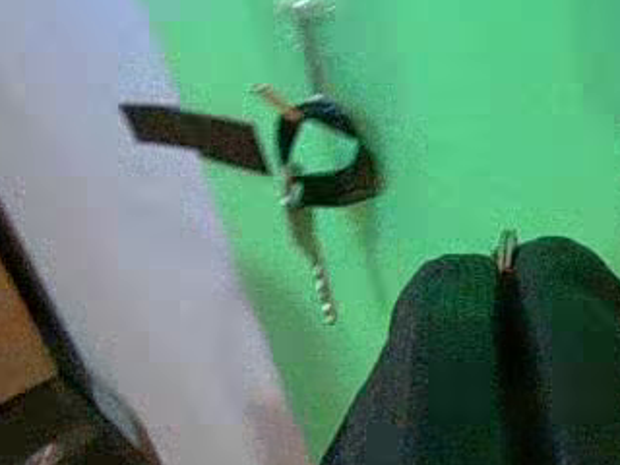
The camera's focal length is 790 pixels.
Between point <580, 175> and point <572, 390>, the one that comes first in depth is point <572, 390>.
Between point <456, 444> and point <332, 12>, the greater distance from the camera belongs to point <332, 12>.
The distance between the lens and point <526, 66> is 124 millimetres.
The camera sees point <316, 167> at a depth of 186 millimetres.
Looking through the camera, point <326, 45> is about 171 millimetres away.
The direct distance between point <316, 167> and point <456, 444> works out to 127 millimetres.
